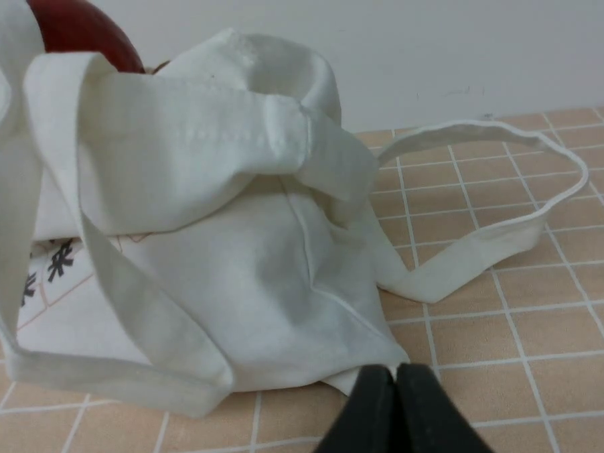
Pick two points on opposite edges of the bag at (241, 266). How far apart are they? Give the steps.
Actual size ≈ 17.0 cm
Opposite edges: (222, 398), (275, 38)
Apparent size = √((275 - 222)² + (398 - 38)²) = 364 px
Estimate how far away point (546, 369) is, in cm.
32.9
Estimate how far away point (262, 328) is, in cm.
25.7
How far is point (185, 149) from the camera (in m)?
0.236
